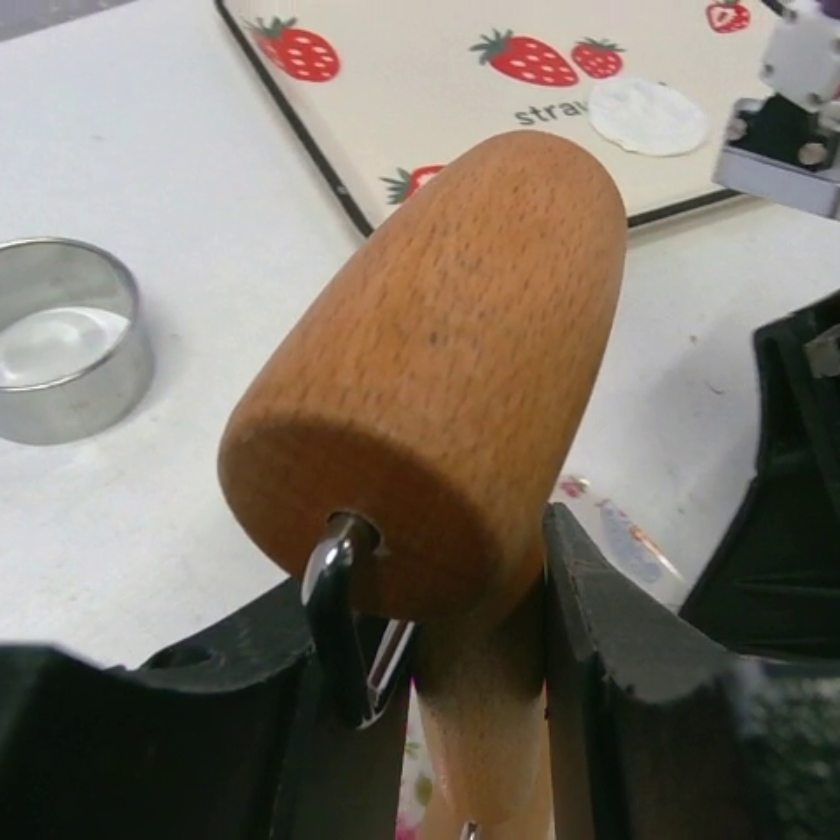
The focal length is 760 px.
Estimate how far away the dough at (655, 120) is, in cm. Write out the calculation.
Real span: about 7.1 cm
Opposite edges: (588, 101), (707, 135)
Span in the image = sqrt((707 - 588)^2 + (135 - 101)^2) = 124 px
Depth = focal length * real span / span in the image = 760 * 7.1 / 124 = 43.5 cm
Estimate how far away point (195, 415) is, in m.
0.287
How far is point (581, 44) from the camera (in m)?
0.466
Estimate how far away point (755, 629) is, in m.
0.234
